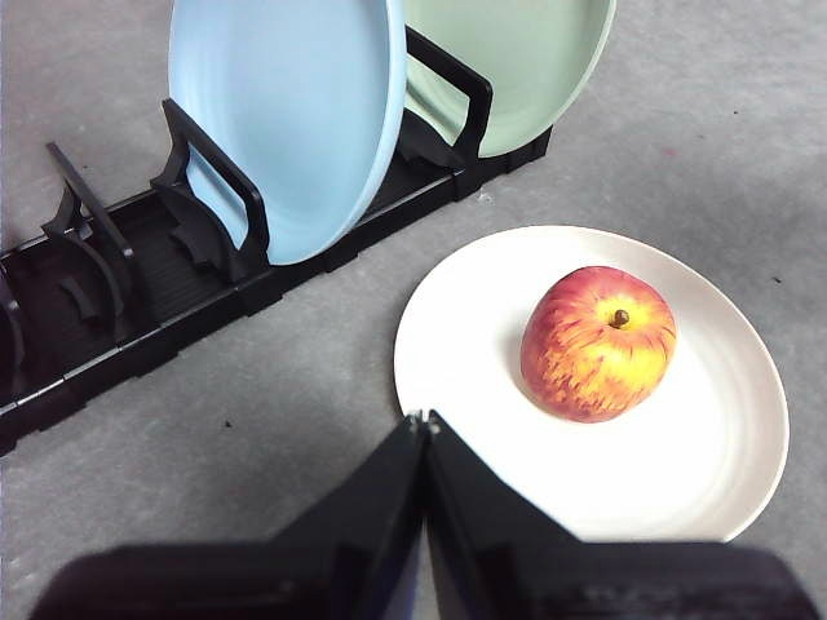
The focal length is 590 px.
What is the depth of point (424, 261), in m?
0.39
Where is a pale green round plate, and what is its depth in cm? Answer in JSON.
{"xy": [535, 48], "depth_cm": 38.3}
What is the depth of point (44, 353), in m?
0.30
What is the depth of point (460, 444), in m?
0.11
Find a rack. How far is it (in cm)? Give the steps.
Position in the image: (84, 315)
Edge pixels: (169, 99), (279, 298)
Span in the image = sqrt((279 - 169)**2 + (298 - 99)**2) = 227 px
Real span ~ 13.3 cm
Distance = focal length * real span / span in the image = 590 * 13.3 / 227 = 34.6 cm
